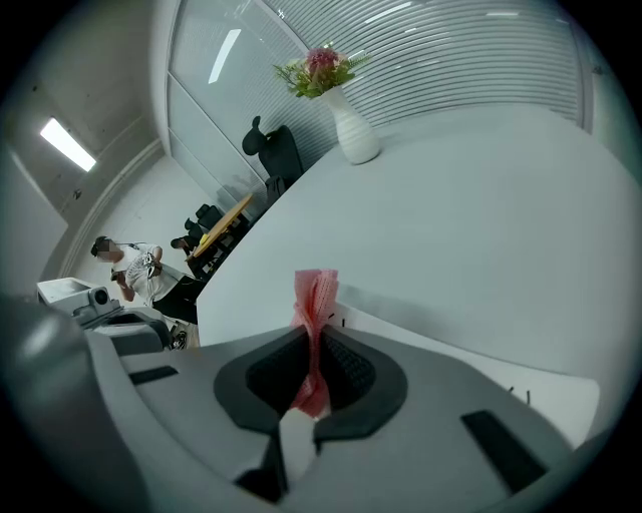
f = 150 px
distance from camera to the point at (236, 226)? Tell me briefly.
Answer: That's 213.5 centimetres.
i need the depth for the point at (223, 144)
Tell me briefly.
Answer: That's 126.1 centimetres.
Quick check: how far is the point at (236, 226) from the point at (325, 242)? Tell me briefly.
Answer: Looks like 230.5 centimetres.
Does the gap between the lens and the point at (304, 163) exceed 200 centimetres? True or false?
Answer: false
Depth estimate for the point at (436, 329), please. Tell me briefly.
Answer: It's about 9.3 centimetres away.
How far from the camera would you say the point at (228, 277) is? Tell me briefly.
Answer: Its depth is about 39.1 centimetres.
